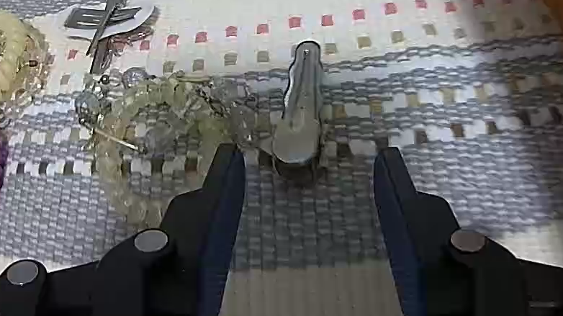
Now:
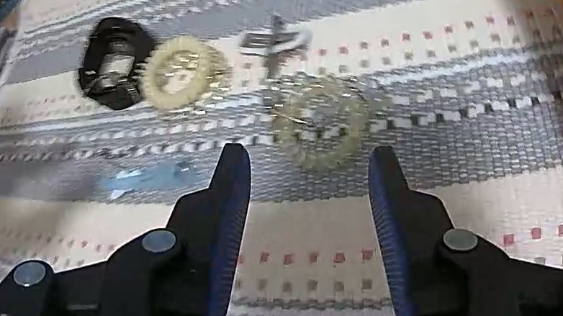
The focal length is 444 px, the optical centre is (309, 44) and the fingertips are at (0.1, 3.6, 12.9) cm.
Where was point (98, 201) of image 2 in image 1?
out of view
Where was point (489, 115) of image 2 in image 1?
[424, 148]
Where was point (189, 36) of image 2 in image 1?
[10, 10]
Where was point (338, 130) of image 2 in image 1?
[184, 160]
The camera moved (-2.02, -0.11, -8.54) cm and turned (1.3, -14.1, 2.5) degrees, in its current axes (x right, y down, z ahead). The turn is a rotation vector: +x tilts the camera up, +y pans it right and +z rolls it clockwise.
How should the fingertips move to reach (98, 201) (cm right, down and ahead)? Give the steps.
In image 1: out of view, so can't triangulate
Depth: about 25.6 cm
Right of the camera: about -13.9 cm
Down from the camera: about 10.4 cm
Offset = (right, down, depth) - fingertips = (-13.9, 10.4, 25.6) - (0.1, 3.6, 12.9) = (-14.0, 6.8, 12.7) cm
Would the fingertips close on that exact spot? no
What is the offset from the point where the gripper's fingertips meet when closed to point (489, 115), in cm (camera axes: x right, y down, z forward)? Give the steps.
In image 1: (424, 148)
Lens distortion: too large to triangulate
Depth: about 20.9 cm
Right of the camera: about 9.1 cm
Down from the camera: about 3.6 cm
Offset = (right, down, depth) - fingertips = (9.1, 3.6, 20.9) - (0.1, 3.6, 12.9) = (9.0, 0.0, 8.0) cm
Would the fingertips close on that exact spot? no
